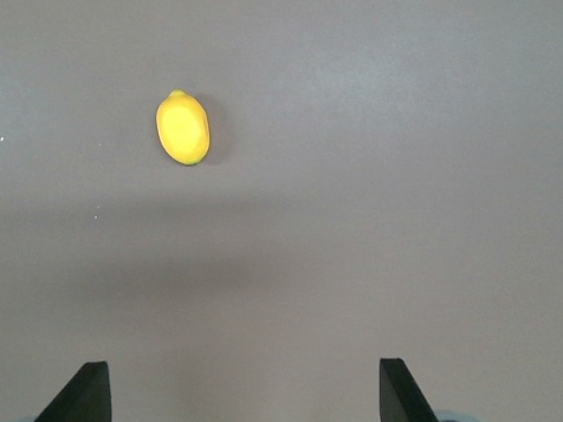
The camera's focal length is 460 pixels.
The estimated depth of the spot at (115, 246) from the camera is 62.2 centimetres.
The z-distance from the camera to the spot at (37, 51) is 57.6 centimetres.
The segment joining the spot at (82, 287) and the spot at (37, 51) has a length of 32.0 centimetres.
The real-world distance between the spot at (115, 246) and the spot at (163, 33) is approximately 28.8 centimetres.
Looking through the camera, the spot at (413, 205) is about 60.7 centimetres away.
